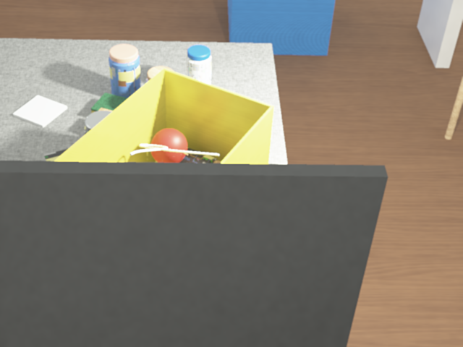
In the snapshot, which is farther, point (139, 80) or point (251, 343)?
point (139, 80)

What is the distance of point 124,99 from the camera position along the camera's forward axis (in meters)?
1.72

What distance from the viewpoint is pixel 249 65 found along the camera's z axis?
191.7 centimetres

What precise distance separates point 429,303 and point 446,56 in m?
1.46

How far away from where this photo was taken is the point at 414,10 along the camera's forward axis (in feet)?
12.34

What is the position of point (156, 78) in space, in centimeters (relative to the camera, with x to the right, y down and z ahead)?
(-15.6, -19.8, 146.3)

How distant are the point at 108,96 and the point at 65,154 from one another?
493 mm

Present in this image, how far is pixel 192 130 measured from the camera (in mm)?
1545

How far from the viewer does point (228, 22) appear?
3592 mm

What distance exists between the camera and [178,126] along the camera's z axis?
156.0cm

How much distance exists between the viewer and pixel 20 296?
35.28 inches

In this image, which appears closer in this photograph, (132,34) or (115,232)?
(115,232)

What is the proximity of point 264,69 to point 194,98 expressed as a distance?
0.47 metres

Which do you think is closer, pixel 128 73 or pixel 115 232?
pixel 115 232

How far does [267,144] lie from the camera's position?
1.44m

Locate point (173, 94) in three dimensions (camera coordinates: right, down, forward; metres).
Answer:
(-0.124, -0.170, 1.509)

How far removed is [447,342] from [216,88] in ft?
3.95
